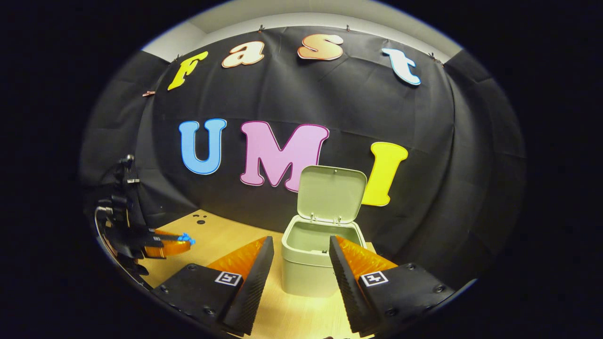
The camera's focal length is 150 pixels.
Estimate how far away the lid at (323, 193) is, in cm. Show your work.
True span ~ 18.6 cm
Edge pixels: (298, 190), (362, 198)
Span in pixels = sqrt((362 - 298)**2 + (198 - 190)**2) = 64 px
Distance = focal length * true span / span in pixels = 150 * 18.6 / 64 = 43.6 cm
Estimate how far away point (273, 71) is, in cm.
46.4
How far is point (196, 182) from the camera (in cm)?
67.8
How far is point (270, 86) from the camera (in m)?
0.483
